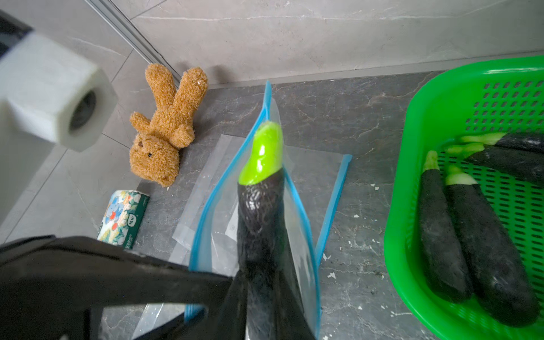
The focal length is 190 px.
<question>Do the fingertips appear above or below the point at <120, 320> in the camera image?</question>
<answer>In the camera image, the fingertips are above the point at <120, 320>.</answer>
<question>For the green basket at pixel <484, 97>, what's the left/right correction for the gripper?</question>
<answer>The left/right gap between the gripper fingers and the green basket at pixel <484, 97> measures 25.7 centimeters right.</answer>
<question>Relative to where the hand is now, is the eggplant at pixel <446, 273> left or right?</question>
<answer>Relative to my fingers, the eggplant at pixel <446, 273> is on my right.</answer>
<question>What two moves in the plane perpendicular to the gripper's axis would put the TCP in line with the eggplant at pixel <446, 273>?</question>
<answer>The in-plane displacement from the gripper axis to the eggplant at pixel <446, 273> amounts to 19.5 centimeters right and 9.3 centimeters down.</answer>
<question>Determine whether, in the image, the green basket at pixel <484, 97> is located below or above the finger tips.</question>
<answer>In the image, the green basket at pixel <484, 97> is above the finger tips.</answer>
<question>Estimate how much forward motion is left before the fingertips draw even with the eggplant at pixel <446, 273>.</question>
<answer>The axial distance from the jaws to the eggplant at pixel <446, 273> is 7.4 centimeters.</answer>
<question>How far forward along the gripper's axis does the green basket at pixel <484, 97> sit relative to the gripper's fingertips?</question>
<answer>The green basket at pixel <484, 97> lies ahead of the gripper tips, along the gripper axis, by 17.3 centimeters.</answer>
